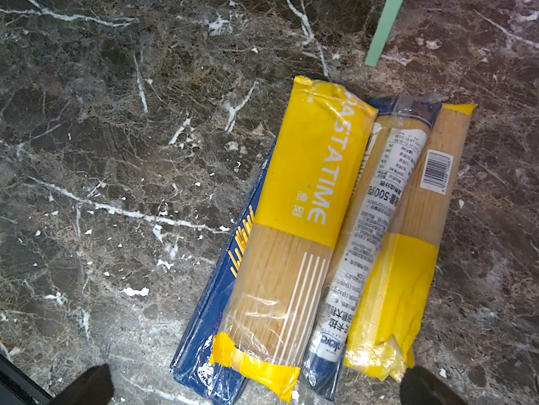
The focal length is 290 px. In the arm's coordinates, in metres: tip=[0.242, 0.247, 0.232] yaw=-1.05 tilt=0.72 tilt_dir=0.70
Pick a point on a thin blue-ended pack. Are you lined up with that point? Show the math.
Thin blue-ended pack: at (215, 382)
Going straight down, the gripper lands at: (280, 326)
Gap right in the picture: about -0.064 m
Gap up in the picture: about -0.051 m
Picture right, in the arm's axes = (cos(yaw), sin(yaw)) = (cos(-1.05), sin(-1.05)) = (0.498, -0.867)
Picture up, in the arm's axes = (-sin(yaw), cos(yaw)) = (0.867, 0.498)
Move = gap right * picture right + gap up * picture up = -0.064 * (0.498, -0.867) + (-0.051) * (0.867, 0.498) = (-0.076, 0.030) m
Goal = tip + move = (0.242, 0.247) + (-0.076, 0.030) = (0.166, 0.277) m
Distance to move = sqrt((-0.076)^2 + 0.030^2) = 0.082 m
Lined up (within 0.02 m)? 0.082 >= 0.02, so no
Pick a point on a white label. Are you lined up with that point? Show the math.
White label: at (403, 145)
Going straight down, the gripper lands at: (280, 326)
Gap right in the picture: about 0.116 m
Gap up in the picture: about 0.147 m
Picture right, in the arm's axes = (cos(yaw), sin(yaw)) = (cos(-1.05), sin(-1.05)) = (0.498, -0.867)
Picture up, in the arm's axes = (-sin(yaw), cos(yaw)) = (0.867, 0.498)
Move = gap right * picture right + gap up * picture up = 0.116 * (0.498, -0.867) + 0.147 * (0.867, 0.498) = (0.185, -0.027) m
Goal = tip + move = (0.242, 0.247) + (0.185, -0.027) = (0.427, 0.220) m
Distance to move = sqrt(0.185^2 + (-0.027)^2) = 0.187 m
Lined up (within 0.02 m)? 0.187 >= 0.02, so no
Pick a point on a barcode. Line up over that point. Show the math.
Barcode: at (438, 161)
Going straight down, the gripper lands at: (280, 326)
Gap right in the picture: about 0.154 m
Gap up in the picture: about 0.140 m
Picture right, in the arm's axes = (cos(yaw), sin(yaw)) = (cos(-1.05), sin(-1.05)) = (0.498, -0.867)
Picture up, in the arm's axes = (-sin(yaw), cos(yaw)) = (0.867, 0.498)
Move = gap right * picture right + gap up * picture up = 0.154 * (0.498, -0.867) + 0.140 * (0.867, 0.498) = (0.198, -0.064) m
Goal = tip + move = (0.242, 0.247) + (0.198, -0.064) = (0.440, 0.183) m
Distance to move = sqrt(0.198^2 + (-0.064)^2) = 0.208 m
Already lined up (within 0.02 m)? 0.208 >= 0.02, so no
